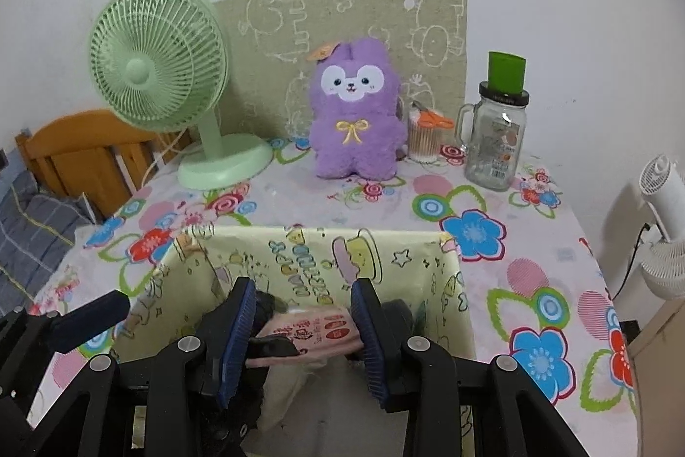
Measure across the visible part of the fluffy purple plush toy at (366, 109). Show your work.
Actual size: about 12.8 cm
Opposite edges: (311, 109), (399, 109)
Size in pixels = 399 - 311 = 88 px
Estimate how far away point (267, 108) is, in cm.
55.2
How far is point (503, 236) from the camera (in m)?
0.296
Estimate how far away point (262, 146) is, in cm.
51.3
